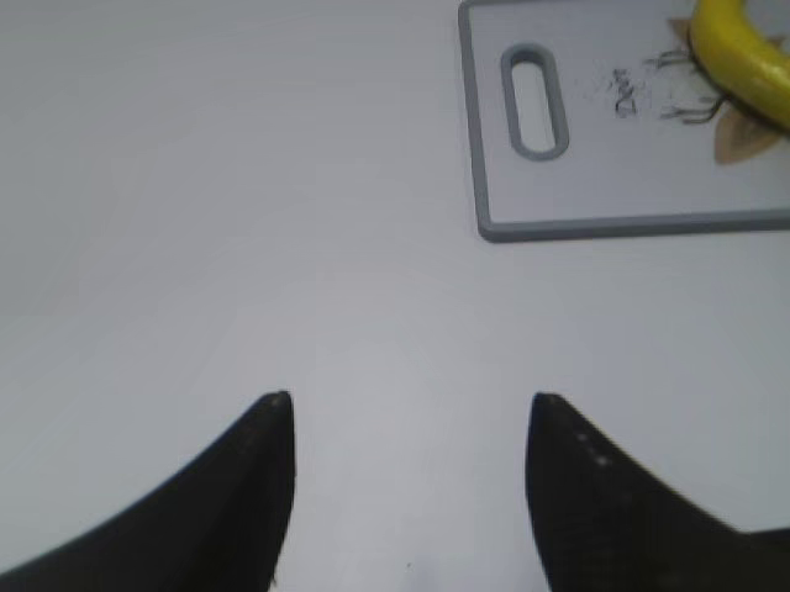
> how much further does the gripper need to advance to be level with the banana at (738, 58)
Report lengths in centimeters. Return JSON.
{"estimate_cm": 33}
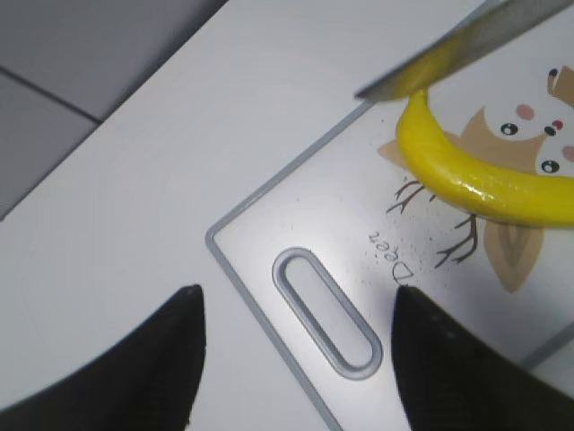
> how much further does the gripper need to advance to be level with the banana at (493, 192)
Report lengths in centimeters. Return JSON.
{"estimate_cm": 18}
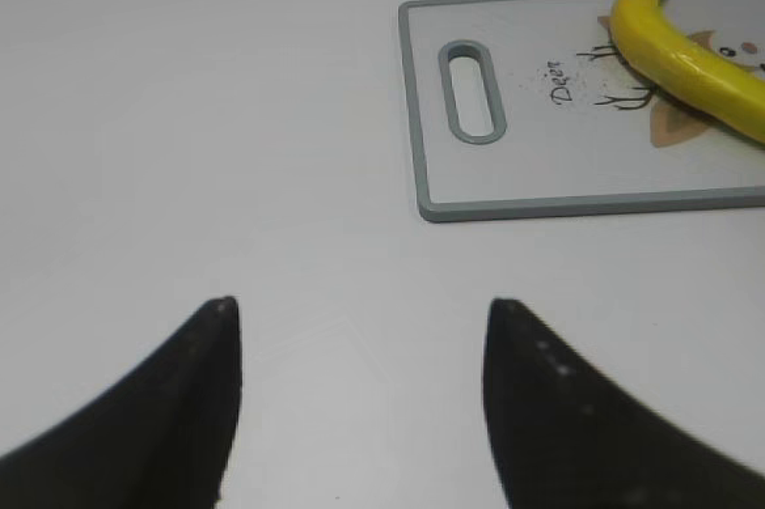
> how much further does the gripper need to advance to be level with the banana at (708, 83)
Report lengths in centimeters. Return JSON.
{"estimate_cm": 32}
